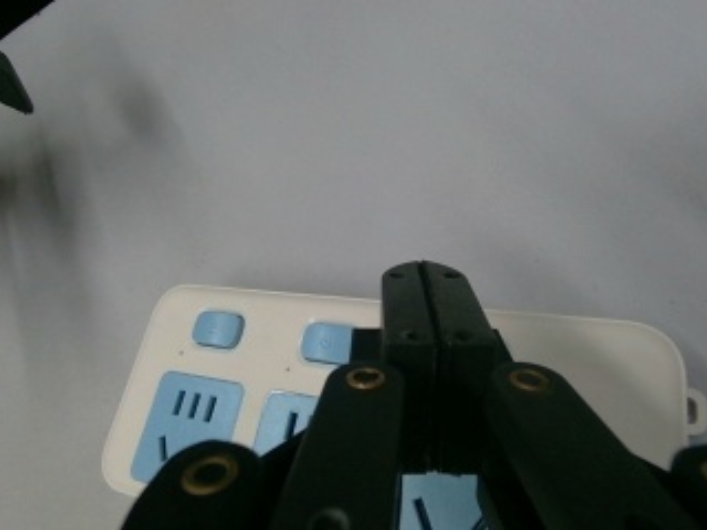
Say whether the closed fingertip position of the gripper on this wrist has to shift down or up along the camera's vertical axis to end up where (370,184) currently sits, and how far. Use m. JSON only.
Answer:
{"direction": "up", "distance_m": 0.040}

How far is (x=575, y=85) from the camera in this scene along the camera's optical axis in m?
0.184

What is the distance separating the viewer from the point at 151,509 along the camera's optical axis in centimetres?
5.1

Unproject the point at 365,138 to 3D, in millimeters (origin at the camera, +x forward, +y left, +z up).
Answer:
(212, -6, 56)

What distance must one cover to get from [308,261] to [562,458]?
0.151 metres

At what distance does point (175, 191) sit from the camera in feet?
0.801

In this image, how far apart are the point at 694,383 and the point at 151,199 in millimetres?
241

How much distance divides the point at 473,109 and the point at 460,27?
0.162 feet

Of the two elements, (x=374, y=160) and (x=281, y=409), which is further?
(x=374, y=160)

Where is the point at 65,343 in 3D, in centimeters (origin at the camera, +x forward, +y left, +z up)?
(23.0, 13.6, -3.7)

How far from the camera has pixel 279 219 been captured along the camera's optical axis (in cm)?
21.1

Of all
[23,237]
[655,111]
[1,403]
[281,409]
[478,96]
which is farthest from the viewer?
[23,237]

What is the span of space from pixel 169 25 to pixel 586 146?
270mm

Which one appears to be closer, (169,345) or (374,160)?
(169,345)

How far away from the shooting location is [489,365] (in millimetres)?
73

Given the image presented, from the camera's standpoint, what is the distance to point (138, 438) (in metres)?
0.157

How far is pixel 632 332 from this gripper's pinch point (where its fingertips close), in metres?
0.058

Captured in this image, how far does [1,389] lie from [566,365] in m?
0.251

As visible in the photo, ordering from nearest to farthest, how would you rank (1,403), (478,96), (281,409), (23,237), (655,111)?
(281,409)
(655,111)
(478,96)
(1,403)
(23,237)

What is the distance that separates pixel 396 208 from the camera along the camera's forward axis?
7.55 inches

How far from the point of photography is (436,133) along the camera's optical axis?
19.9cm

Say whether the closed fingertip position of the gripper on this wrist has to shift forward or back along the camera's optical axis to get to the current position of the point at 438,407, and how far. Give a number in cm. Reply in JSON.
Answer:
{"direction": "back", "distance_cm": 3.7}

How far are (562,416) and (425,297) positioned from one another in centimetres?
3.3

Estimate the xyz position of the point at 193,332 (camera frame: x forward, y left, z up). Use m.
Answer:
(0.164, 0.054, -0.023)

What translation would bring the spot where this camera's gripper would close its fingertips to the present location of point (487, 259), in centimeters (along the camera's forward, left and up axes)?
(5.7, -3.5, 0.8)

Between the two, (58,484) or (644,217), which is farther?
(58,484)

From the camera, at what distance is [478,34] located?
0.698ft
